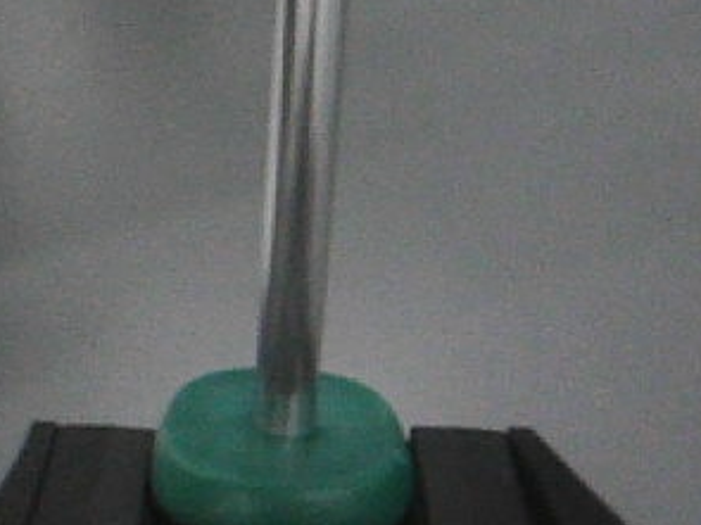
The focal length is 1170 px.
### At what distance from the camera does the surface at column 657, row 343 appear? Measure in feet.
Approximately 4.7 feet.

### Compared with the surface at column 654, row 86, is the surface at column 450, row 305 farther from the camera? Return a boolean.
False

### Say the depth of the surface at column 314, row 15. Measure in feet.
Approximately 0.3 feet.

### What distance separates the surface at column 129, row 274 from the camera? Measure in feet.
Approximately 4.9 feet.

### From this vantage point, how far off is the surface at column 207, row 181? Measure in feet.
Approximately 5.2 feet.

